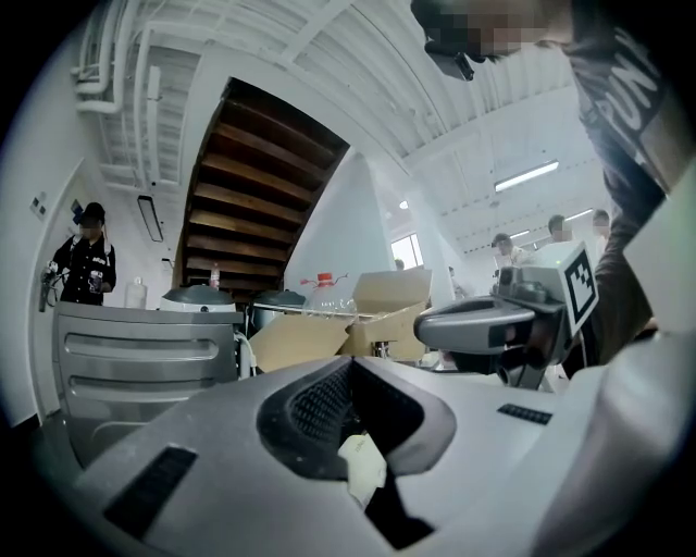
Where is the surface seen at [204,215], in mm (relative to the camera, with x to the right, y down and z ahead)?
(-1432, -607, 1251)

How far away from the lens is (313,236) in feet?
6.229

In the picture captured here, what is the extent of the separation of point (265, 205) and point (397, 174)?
155.2 cm

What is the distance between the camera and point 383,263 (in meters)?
1.263

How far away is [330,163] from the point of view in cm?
157.2

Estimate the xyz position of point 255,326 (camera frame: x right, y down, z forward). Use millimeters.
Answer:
(-853, 446, 1319)

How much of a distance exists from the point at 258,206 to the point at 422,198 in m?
1.944

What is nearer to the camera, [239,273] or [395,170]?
[395,170]

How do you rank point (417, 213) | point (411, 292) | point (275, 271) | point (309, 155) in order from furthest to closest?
point (275, 271) → point (417, 213) → point (309, 155) → point (411, 292)

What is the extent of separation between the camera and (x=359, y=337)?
0.502 meters

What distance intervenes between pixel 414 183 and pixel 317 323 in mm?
2149

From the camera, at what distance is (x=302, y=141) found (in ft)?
4.135

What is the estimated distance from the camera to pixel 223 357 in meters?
0.322

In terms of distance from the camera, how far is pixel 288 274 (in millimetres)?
2235

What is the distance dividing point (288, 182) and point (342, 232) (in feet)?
2.637

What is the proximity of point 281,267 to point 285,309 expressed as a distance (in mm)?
1491

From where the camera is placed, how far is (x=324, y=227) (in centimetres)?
177.5

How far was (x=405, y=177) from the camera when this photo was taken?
5.932 ft

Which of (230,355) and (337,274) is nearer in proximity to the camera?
(230,355)

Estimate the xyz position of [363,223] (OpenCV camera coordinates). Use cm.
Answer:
(12.1, -47.9, 141.3)

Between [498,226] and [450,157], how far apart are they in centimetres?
285.8

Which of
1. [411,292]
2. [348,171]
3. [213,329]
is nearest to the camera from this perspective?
[213,329]

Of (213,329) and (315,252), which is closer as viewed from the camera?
(213,329)
